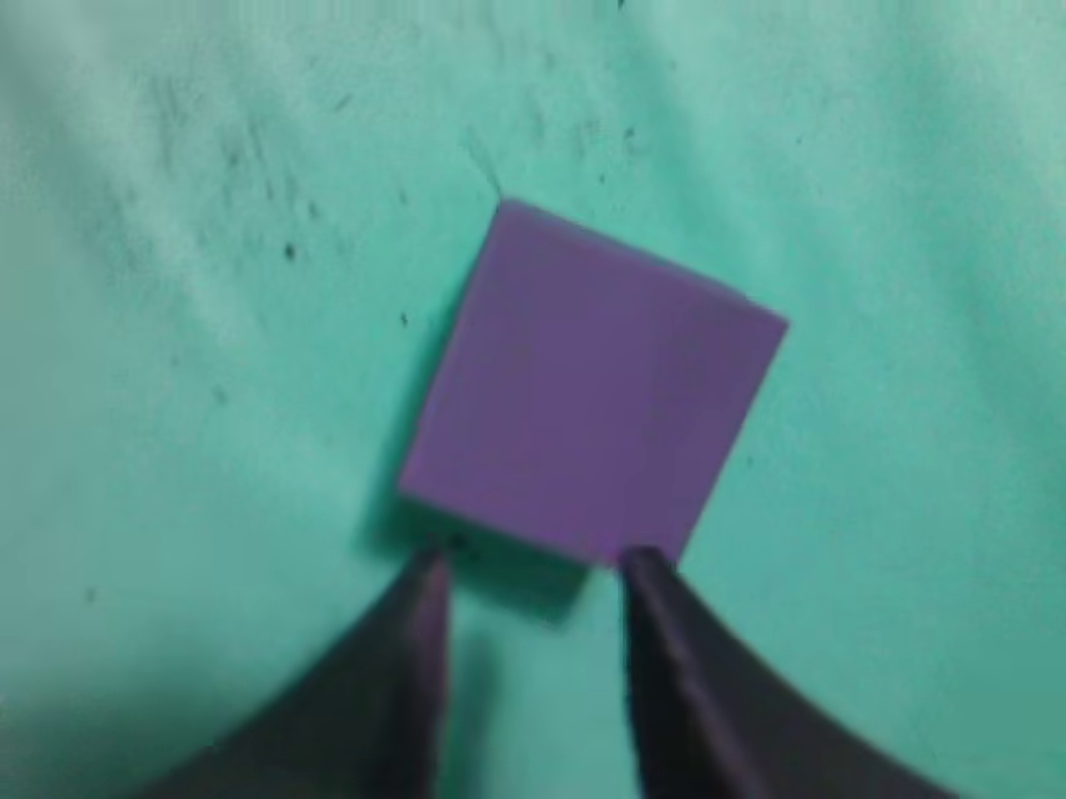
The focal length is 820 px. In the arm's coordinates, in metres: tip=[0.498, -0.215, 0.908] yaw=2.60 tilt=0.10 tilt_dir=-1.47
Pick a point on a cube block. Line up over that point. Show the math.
Cube block: pixel (592, 410)
Spot straight below the gripper: (536, 445)
Offset right in the image ≈ 0.010 m
Offset up in the image ≈ 0.007 m
Image right, in the arm's axes = (cos(yaw), sin(yaw)) = (cos(2.60), sin(2.60)) = (-0.857, 0.516)
Image up, in the arm's axes = (-sin(yaw), cos(yaw)) = (-0.516, -0.857)
Move = offset right × image right + offset up × image up = 0.010 × (-0.857, 0.516) + 0.007 × (-0.516, -0.857) = (-0.012, -0.001) m
Goal = tip + move = (0.498, -0.215) + (-0.012, -0.001) = (0.486, -0.216) m
Length of the move = √((-0.012)² + (-0.001)²) = 0.012 m
Lined up before the move (within 0.02 m)? 0.012 < 0.02, so yes
